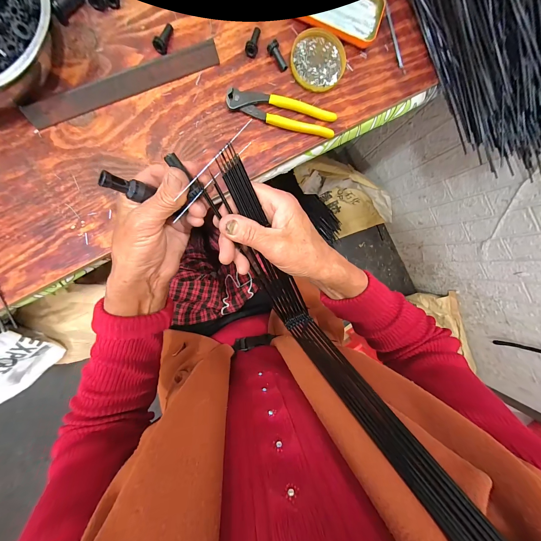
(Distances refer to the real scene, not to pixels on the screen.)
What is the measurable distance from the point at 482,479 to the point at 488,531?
1.02 inches

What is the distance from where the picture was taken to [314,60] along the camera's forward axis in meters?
0.365

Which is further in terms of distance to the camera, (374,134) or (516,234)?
(374,134)

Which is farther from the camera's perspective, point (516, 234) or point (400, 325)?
point (516, 234)

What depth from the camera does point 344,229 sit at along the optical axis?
1154 millimetres

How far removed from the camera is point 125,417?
0.259 meters

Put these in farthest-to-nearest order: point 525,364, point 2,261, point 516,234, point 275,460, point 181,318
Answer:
1. point 525,364
2. point 516,234
3. point 181,318
4. point 2,261
5. point 275,460

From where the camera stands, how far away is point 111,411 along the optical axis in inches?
10.21

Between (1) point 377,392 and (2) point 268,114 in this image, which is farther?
(2) point 268,114

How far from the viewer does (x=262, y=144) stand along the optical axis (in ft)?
1.194

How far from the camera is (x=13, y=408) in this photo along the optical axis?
121.6 centimetres

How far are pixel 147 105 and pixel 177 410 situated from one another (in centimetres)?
39.1

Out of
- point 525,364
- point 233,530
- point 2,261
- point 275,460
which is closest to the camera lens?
point 233,530

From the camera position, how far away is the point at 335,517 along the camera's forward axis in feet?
0.425

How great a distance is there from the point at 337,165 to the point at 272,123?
0.694 m

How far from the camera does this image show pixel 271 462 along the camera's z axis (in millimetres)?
161

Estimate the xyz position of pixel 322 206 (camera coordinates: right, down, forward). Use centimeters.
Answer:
(24.5, -30.1, 110.9)

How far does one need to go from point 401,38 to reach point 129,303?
1.887ft

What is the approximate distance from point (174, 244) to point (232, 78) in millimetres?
281

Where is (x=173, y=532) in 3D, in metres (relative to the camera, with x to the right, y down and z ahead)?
(-0.049, 0.132, 0.119)

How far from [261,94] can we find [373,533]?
1.535 feet

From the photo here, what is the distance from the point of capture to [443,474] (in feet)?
0.458

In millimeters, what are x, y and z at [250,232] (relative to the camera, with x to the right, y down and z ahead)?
(-18, -35, 221)
